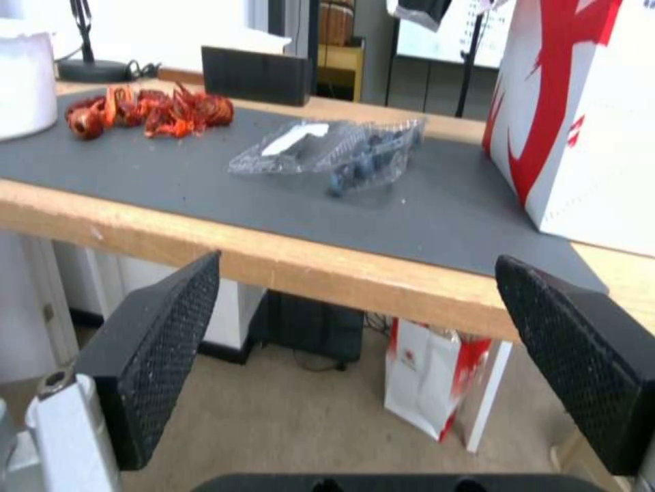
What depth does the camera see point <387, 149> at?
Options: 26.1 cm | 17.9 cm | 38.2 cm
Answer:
38.2 cm
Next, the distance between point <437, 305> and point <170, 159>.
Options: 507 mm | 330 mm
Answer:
330 mm
